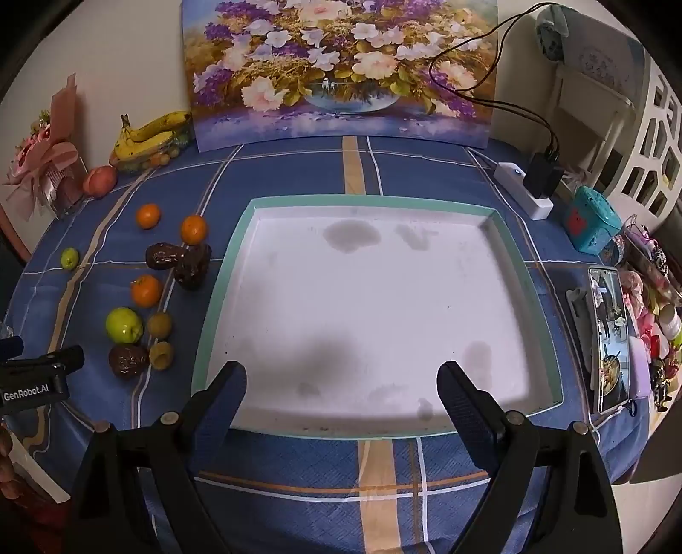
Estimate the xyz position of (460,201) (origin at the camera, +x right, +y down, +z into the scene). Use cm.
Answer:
(16.2, -12.2, 30.8)

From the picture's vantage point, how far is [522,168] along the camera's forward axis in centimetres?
39.7

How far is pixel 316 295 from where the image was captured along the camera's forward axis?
0.762ft

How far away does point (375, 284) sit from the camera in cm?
23.9

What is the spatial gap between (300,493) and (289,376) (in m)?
0.092

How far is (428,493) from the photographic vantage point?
0.138 metres

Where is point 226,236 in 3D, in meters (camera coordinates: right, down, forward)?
(-0.131, -0.064, 0.278)

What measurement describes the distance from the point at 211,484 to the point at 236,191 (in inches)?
13.45

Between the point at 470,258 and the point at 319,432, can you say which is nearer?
the point at 319,432

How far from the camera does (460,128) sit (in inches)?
15.43

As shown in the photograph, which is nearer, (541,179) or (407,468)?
(407,468)

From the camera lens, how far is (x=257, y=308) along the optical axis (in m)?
0.226

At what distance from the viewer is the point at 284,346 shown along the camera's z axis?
0.207m

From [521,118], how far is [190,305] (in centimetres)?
75.3

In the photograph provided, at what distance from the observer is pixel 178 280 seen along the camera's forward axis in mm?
223

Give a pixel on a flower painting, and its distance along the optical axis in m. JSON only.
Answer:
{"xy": [341, 72], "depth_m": 0.330}

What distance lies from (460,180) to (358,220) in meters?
0.194
